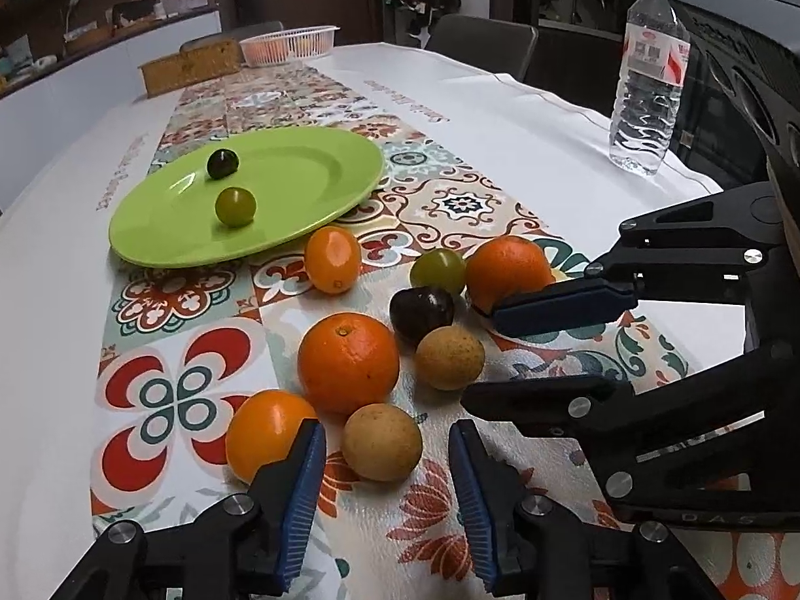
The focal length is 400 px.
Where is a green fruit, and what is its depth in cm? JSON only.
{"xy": [236, 206], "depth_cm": 24.0}
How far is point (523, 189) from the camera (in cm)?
29.0
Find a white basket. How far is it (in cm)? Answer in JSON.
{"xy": [301, 44], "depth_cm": 78.8}
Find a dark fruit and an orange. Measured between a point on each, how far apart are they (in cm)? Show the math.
Dark fruit: pixel (418, 309), depth ≈ 17.2 cm
Orange: pixel (349, 353), depth ≈ 14.2 cm
Offset in the image plane ≈ 3.2 cm
Depth offset = 17.2 − 14.2 = 3.0 cm
Total distance = √(offset in the image plane² + depth offset²) = √(3.2² + 3.0²) = 4.4 cm
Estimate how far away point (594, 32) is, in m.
1.670
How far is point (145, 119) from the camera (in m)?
0.587
